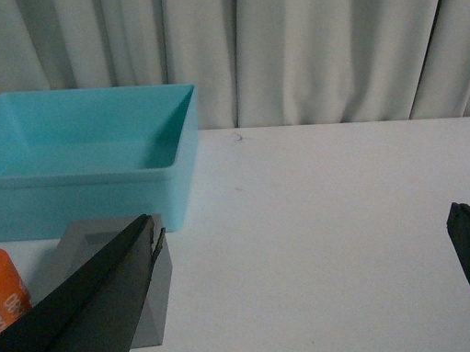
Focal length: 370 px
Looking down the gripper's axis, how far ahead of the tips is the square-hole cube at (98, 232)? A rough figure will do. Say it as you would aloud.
eighteen centimetres
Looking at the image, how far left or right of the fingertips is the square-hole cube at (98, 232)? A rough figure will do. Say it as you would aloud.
sixteen centimetres left
